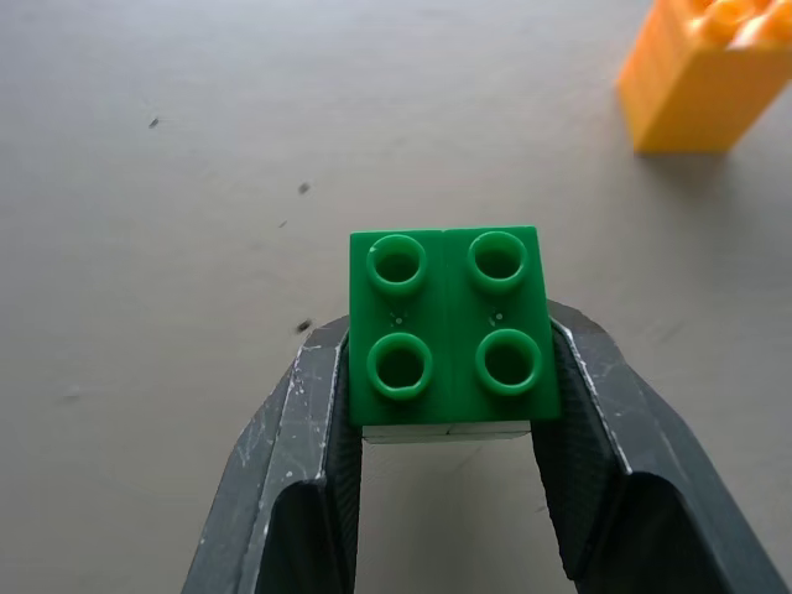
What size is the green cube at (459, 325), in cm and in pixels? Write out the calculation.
Actual size ≈ 3.1 cm
Opposite edges: (350, 329), (548, 323)
Size in pixels = √((548 − 350)² + (329 − 323)²) = 198 px
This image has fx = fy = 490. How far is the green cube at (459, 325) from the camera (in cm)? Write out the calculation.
Distance from the camera = focal length × actual size ÷ size in pixels = 490 × 3.1 ÷ 198 = 7.7 cm
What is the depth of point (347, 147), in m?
0.149
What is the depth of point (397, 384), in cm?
7.7
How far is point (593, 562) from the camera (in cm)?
6.5
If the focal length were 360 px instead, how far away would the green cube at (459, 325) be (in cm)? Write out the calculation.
Distance from the camera = focal length × actual size ÷ size in pixels = 360 × 3.1 ÷ 198 = 5.6 cm
